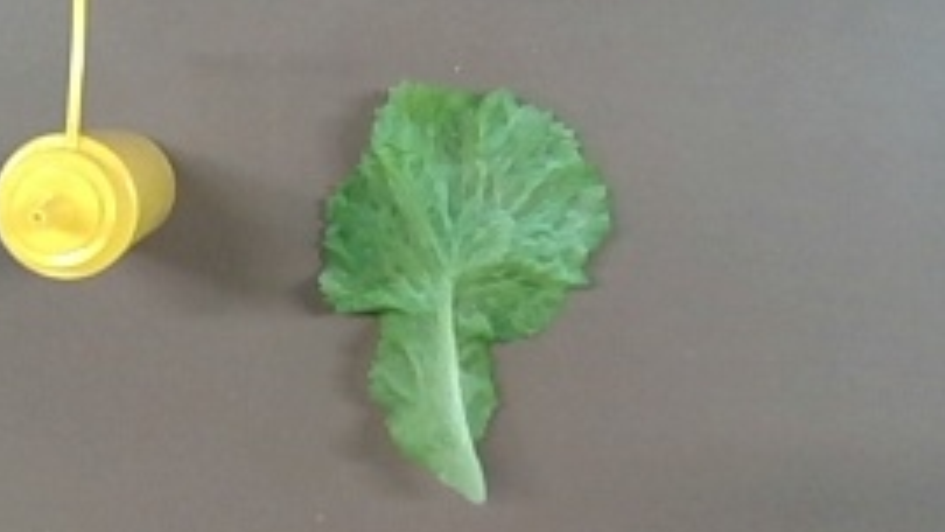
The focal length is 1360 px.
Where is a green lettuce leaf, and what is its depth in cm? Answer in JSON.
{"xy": [463, 236], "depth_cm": 56.5}
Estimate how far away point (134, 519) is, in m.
0.602
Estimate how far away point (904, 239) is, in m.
0.586
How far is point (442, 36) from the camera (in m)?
0.573
